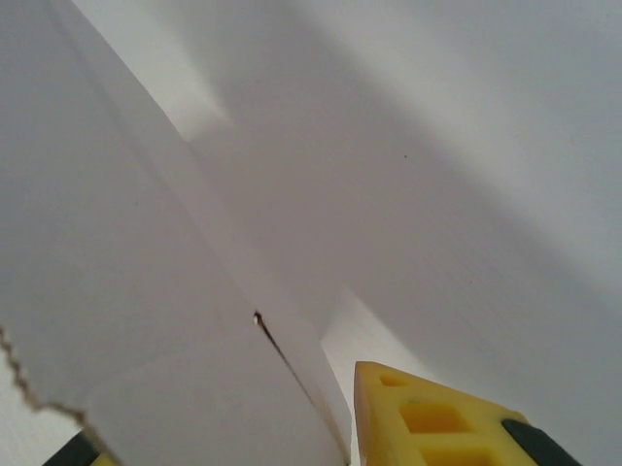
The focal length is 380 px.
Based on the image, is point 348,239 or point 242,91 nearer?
point 348,239

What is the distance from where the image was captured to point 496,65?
0.736ft

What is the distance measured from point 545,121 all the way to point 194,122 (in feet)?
0.687

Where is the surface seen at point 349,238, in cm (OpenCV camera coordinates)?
(2.0, 0.3, 20.9)

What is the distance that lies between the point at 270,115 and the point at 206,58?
2.63 inches

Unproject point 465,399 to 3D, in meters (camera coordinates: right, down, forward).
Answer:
(0.029, 0.032, 0.072)

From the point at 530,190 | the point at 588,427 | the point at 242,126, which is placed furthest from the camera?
the point at 242,126

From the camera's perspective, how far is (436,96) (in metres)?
0.225

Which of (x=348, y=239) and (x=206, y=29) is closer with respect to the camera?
(x=348, y=239)

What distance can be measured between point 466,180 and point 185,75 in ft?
0.636

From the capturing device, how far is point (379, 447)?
0.219 ft

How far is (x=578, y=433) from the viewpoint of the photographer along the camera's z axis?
0.170m

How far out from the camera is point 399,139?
221 millimetres

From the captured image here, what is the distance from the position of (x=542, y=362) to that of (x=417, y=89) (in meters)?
0.163

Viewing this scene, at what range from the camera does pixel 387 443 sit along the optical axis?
6.1 cm

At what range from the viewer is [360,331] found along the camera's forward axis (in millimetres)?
196

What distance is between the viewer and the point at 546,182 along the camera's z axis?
0.663ft

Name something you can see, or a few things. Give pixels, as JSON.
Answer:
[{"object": "paper box", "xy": [126, 290]}]
